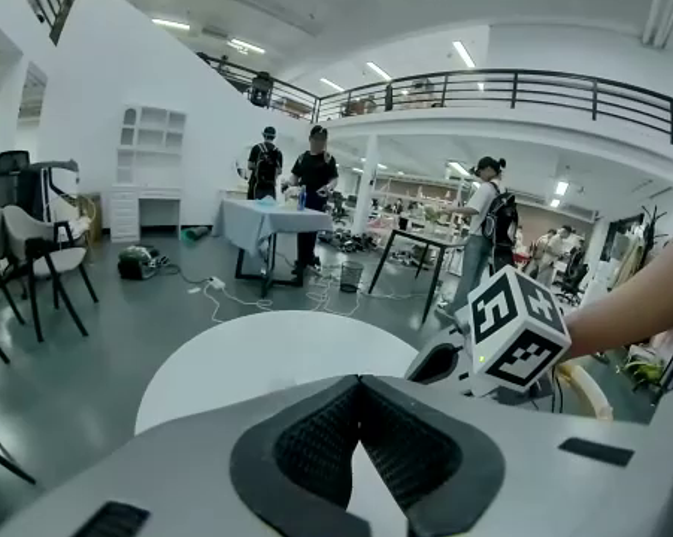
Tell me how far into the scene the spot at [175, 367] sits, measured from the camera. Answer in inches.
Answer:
~12.8in
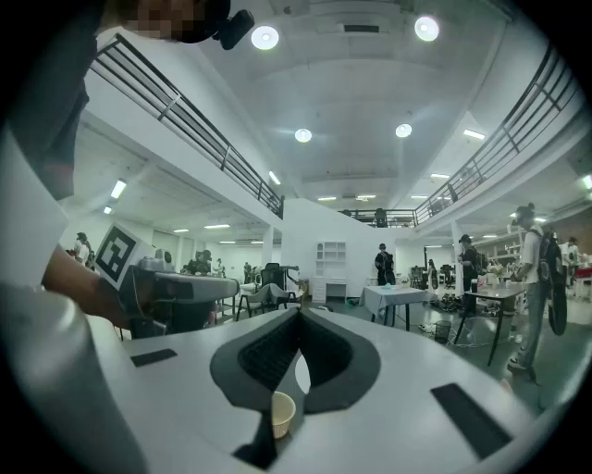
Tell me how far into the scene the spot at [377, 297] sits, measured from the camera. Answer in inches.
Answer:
~68.8in
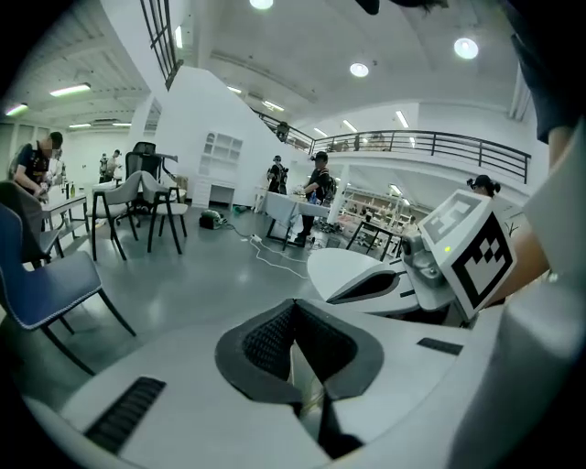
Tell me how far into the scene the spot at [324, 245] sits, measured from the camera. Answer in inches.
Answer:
~116.9in
